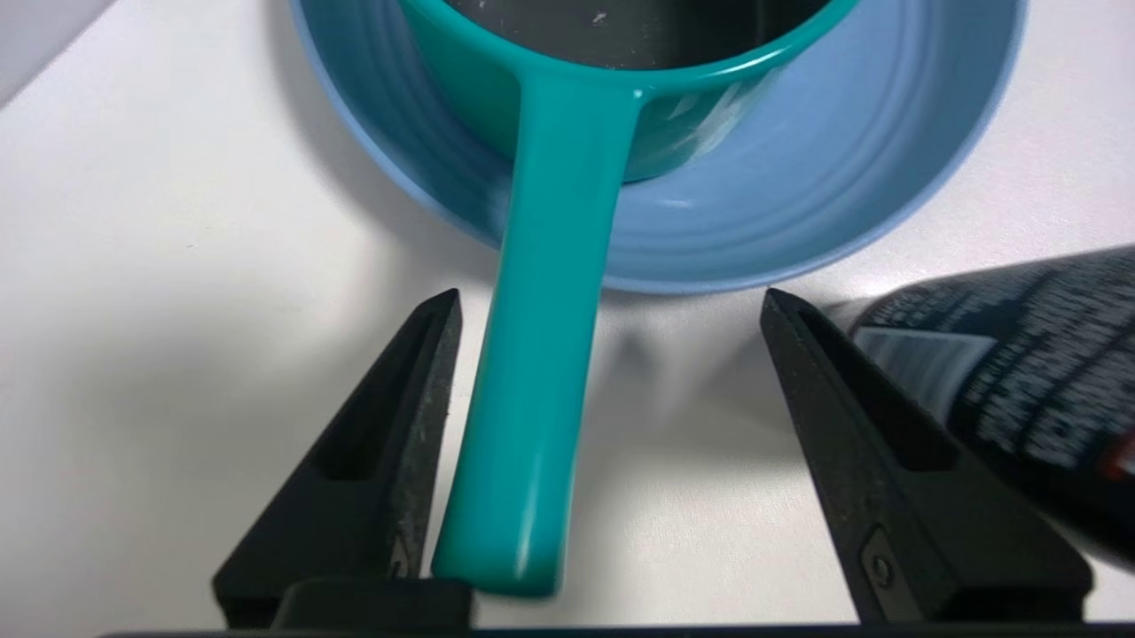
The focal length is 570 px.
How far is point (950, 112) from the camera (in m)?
0.16
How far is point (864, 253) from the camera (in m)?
0.17
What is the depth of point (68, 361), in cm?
16.0
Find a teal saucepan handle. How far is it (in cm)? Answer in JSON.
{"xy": [502, 541], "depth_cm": 8.1}
